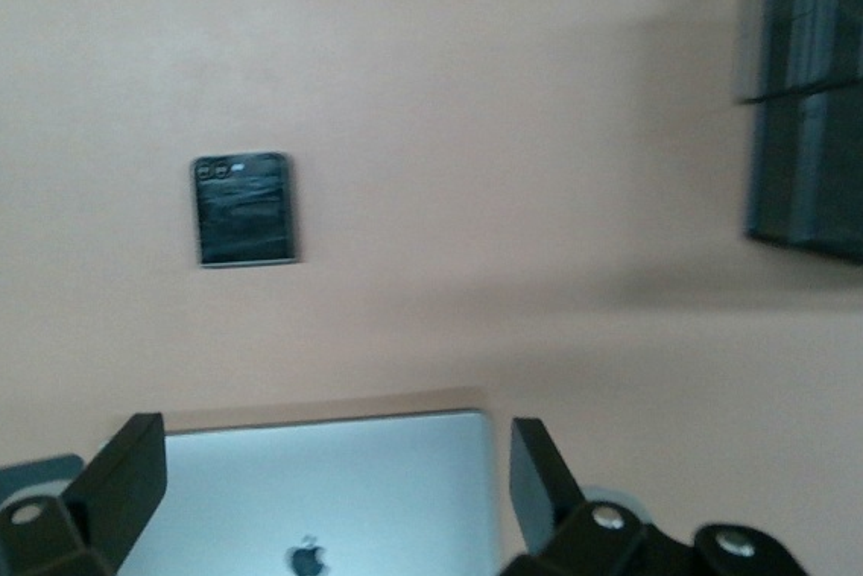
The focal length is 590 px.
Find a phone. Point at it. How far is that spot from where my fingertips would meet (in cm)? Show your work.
Where the fingertips would meet: at (343, 432), depth ≈ 16.4 cm
Phone: at (245, 215), depth ≈ 44.4 cm
Forward = object depth - fingertip depth = 44.4 - 16.4 = 28.0 cm
Right of the fingertips ≈ -9.3 cm
Down from the fingertips ≈ -6.2 cm
Straight-line distance = sqrt(forward^2 + right^2 + down^2) = sqrt(28.0^2 + (-9.3)^2 + (-6.2)^2) = 30.1 cm
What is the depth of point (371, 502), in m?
0.458
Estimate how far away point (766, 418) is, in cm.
46.0
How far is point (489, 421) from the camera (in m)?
0.462
